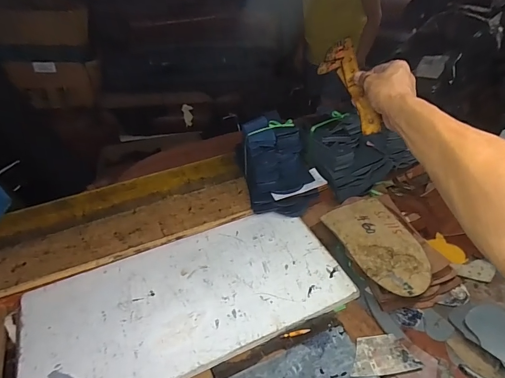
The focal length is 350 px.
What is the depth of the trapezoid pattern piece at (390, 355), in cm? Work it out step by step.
Opposite edges: (351, 373), (422, 366)
Actual size ≈ 12.5 cm
Size in the image = √((422 - 351)² + (373 - 366)²) = 71 px
Distance from the camera = focal length · actual size / size in the image = 350 · 12.5 / 71 = 61.6 cm
